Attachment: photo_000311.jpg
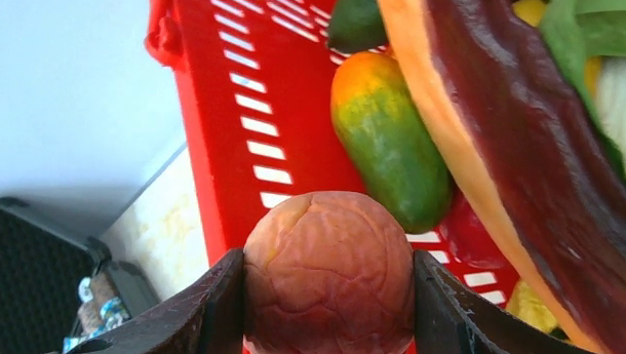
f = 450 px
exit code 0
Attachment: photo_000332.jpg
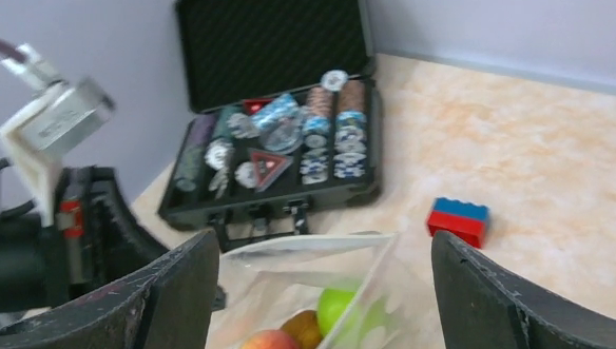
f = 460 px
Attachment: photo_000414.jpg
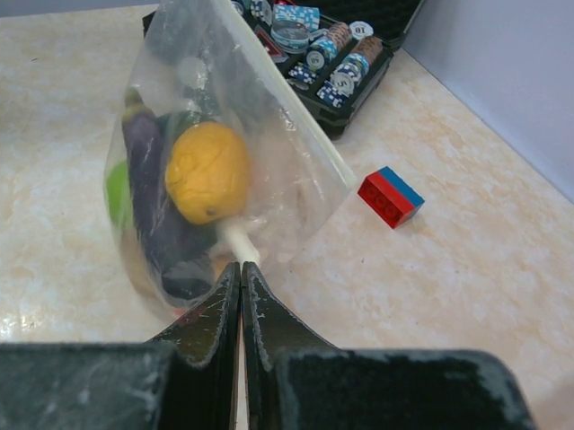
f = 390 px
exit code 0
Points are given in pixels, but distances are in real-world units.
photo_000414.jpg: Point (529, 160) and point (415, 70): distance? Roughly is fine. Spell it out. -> Twenty-four centimetres
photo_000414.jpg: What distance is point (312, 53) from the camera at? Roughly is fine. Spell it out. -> Fifty-six centimetres
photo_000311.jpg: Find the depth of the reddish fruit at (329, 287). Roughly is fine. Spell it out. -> Twelve centimetres
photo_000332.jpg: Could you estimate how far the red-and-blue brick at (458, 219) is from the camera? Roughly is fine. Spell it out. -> Fifty-one centimetres
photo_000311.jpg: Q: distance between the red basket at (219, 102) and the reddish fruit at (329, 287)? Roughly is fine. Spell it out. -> Fourteen centimetres
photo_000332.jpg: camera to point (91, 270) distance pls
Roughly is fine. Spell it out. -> Twenty-six centimetres
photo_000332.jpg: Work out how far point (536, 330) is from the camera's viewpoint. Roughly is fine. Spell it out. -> Seven centimetres
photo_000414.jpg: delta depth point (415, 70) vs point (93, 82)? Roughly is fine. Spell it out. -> Nineteen centimetres
